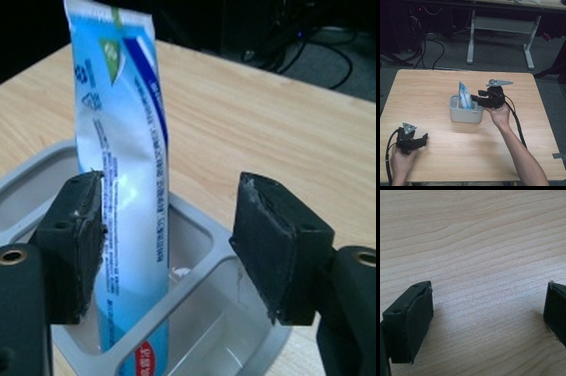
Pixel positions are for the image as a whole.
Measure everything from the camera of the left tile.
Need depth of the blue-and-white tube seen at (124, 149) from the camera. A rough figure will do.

13 cm

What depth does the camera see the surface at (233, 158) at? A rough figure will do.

33 cm

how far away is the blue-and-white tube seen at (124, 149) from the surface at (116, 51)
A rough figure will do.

4 cm

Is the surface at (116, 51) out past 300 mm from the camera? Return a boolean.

false

